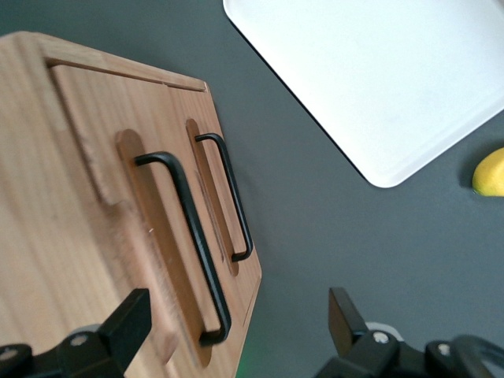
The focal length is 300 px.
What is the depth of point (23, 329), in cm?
20.5
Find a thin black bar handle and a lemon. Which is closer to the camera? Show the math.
Thin black bar handle: pixel (210, 338), depth ≈ 25.4 cm
Lemon: pixel (489, 172), depth ≈ 40.1 cm
Depths: 25.4 < 40.1
Closer: thin black bar handle
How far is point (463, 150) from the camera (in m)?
0.431
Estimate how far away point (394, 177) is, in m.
0.455
